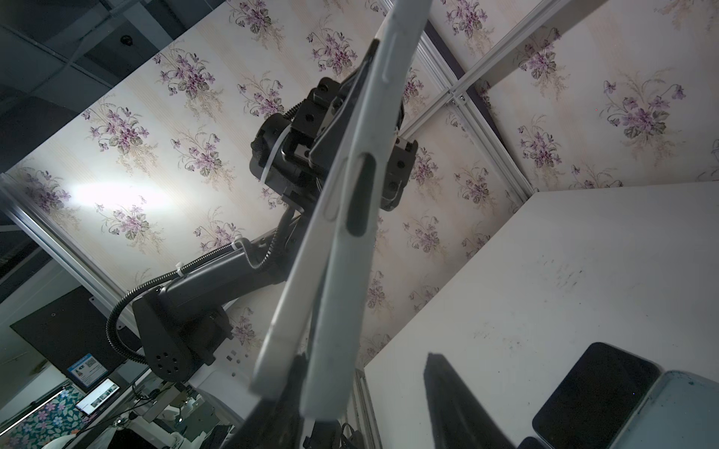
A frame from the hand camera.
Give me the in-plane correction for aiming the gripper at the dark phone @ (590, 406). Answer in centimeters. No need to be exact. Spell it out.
Right: twenty-eight centimetres, then down: twenty-four centimetres
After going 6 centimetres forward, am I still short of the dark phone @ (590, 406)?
Yes
